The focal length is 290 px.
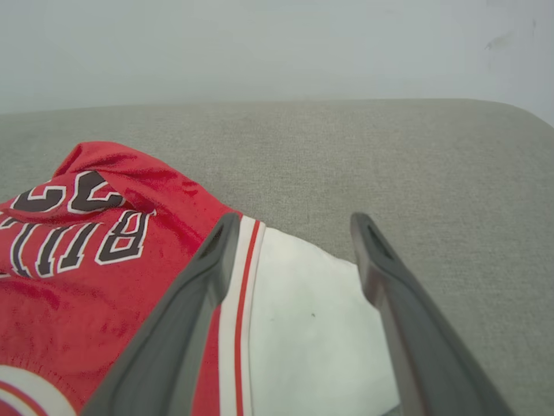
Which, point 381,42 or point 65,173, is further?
point 381,42

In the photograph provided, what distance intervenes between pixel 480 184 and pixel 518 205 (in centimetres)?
3.5

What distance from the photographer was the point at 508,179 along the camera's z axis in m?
0.254

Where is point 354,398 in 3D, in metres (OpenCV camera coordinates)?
(0.040, 0.099, 0.143)

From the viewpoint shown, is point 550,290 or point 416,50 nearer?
point 550,290

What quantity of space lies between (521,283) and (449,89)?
1.603 ft

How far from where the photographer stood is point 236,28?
0.504m

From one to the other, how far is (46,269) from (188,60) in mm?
498

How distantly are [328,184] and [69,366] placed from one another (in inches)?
8.83

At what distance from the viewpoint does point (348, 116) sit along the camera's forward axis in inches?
13.89

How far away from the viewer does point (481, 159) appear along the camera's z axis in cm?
27.6

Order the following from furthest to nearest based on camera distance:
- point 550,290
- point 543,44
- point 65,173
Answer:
point 543,44 > point 65,173 > point 550,290

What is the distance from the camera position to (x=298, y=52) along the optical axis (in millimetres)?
520

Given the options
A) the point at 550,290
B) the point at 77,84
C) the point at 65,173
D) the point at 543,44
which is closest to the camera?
the point at 550,290

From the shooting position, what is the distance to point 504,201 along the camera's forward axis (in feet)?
0.770

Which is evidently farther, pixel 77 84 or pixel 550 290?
pixel 77 84

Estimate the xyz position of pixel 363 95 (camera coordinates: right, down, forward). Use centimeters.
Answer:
(17.7, -23.1, 56.2)

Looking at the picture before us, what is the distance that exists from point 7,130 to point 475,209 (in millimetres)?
583

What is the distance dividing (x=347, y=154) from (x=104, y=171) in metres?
0.220

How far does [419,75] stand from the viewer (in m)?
0.528

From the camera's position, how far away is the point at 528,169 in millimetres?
263

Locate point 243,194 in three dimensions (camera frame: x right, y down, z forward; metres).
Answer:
(-0.030, -0.013, 0.258)

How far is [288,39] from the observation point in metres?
0.507
